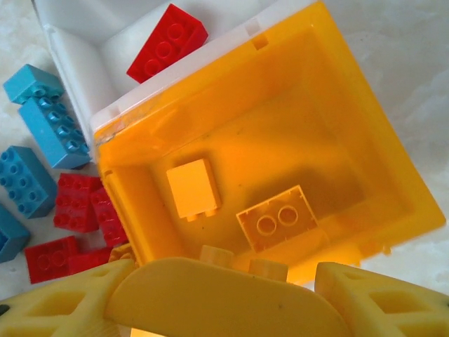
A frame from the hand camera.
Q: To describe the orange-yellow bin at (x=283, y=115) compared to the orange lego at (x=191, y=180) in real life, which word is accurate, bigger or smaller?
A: bigger
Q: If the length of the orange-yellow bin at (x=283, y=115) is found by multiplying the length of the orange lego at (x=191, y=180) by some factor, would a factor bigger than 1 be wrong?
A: no
